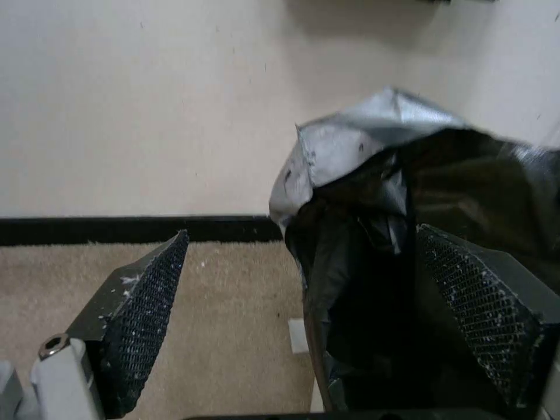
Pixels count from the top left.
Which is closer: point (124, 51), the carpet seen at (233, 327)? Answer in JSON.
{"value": "point (124, 51)"}
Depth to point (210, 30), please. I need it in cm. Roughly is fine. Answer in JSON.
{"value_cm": 43}
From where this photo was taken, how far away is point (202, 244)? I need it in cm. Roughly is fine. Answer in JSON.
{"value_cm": 62}
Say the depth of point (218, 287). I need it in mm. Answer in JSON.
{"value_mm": 560}
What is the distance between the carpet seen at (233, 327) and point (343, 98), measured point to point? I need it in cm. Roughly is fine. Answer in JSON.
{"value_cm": 37}
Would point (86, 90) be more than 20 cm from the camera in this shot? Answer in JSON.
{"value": true}
